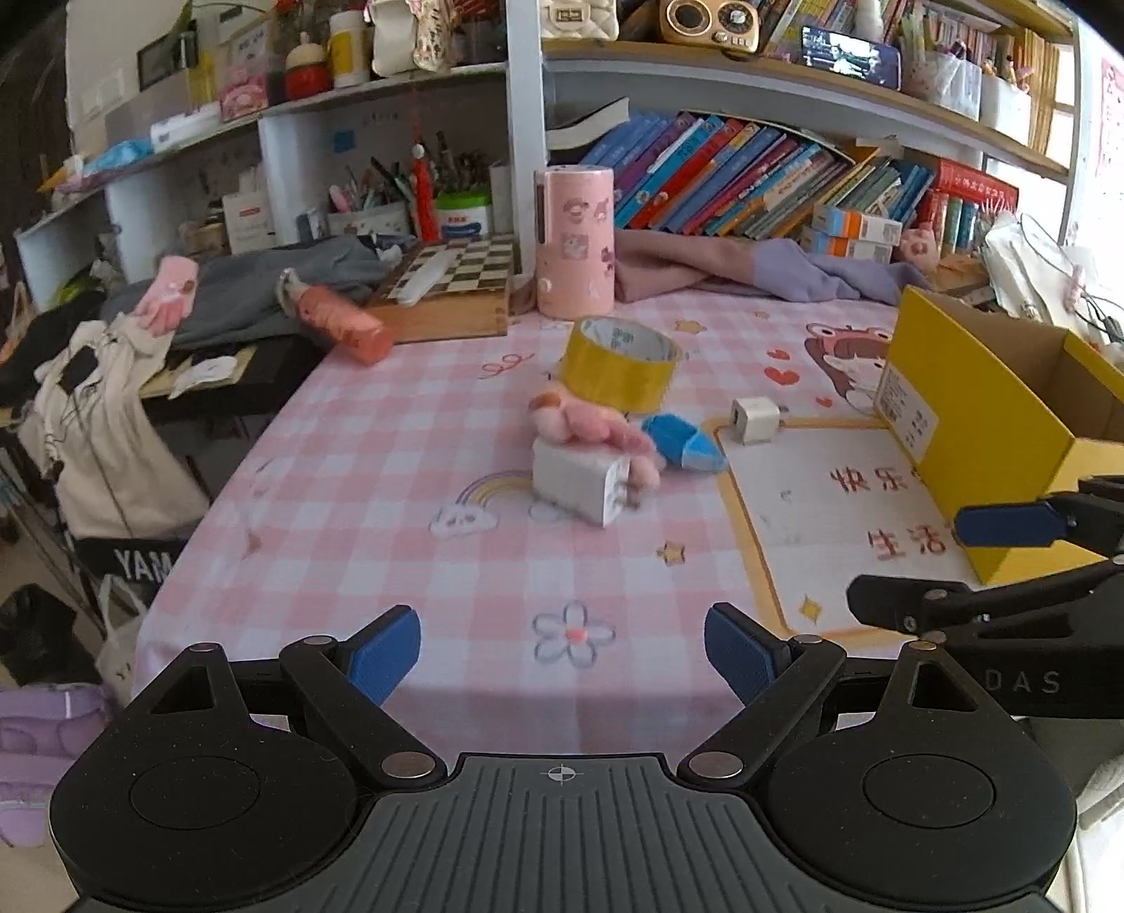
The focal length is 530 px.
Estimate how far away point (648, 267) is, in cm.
58.4
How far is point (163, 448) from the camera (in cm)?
47.9
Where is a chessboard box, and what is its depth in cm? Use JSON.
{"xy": [470, 303], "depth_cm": 47.7}
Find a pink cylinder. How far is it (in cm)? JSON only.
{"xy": [575, 194], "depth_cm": 44.2}
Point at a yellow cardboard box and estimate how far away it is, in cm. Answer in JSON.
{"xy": [1001, 407], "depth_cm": 23.0}
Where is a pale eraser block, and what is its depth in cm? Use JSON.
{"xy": [755, 420], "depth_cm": 34.3}
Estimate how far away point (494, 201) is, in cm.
66.7
